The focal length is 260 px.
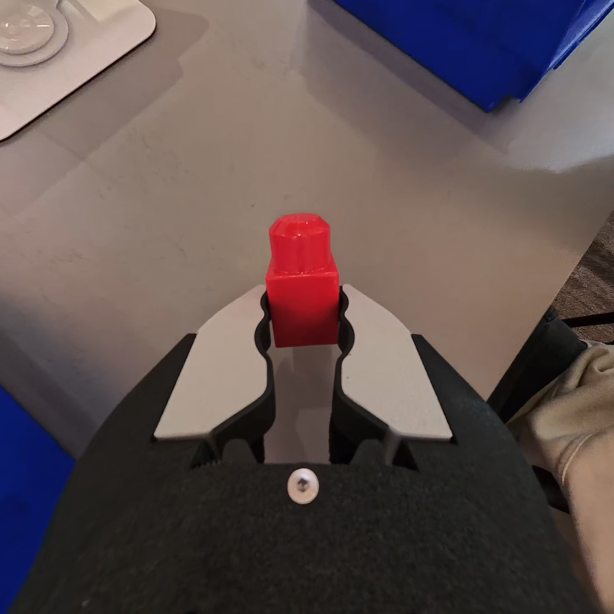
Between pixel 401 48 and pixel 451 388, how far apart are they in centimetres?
38.0

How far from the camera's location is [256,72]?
0.901 ft

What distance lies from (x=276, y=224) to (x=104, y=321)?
19.5 cm

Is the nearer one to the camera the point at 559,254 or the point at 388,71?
the point at 559,254

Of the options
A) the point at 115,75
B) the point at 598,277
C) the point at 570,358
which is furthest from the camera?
the point at 598,277

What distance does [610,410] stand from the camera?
0.298m

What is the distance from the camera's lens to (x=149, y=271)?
8.87 inches

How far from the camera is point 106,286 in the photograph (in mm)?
221

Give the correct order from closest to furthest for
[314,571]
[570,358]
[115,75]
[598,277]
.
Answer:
[314,571] → [115,75] → [570,358] → [598,277]

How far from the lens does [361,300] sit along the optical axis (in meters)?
0.112

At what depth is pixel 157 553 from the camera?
4.1cm

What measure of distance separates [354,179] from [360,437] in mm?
245

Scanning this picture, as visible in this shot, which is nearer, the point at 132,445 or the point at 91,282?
the point at 132,445

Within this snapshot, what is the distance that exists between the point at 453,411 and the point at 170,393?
76 mm

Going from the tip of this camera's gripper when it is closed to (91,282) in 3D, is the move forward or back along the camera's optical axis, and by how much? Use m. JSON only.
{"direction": "forward", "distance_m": 0.078}

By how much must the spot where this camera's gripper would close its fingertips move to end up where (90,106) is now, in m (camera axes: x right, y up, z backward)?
(-0.215, 0.191, -0.114)

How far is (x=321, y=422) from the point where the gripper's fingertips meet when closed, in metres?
0.119

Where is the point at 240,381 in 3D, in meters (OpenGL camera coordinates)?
(-0.019, -0.022, -0.075)

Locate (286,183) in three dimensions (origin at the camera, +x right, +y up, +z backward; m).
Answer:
(-0.020, 0.120, -0.249)

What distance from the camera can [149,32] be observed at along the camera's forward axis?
27.5 centimetres

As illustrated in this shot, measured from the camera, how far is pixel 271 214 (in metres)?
0.241

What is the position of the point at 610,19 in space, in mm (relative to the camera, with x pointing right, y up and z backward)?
(364, 345, -310)

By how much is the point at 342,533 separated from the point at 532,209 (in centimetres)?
32.8

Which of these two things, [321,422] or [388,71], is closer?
[321,422]

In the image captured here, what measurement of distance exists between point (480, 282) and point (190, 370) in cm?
25.2

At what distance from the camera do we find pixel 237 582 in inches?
1.51

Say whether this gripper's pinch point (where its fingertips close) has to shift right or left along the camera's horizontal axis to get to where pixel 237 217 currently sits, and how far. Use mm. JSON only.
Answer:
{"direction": "left", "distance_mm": 63}
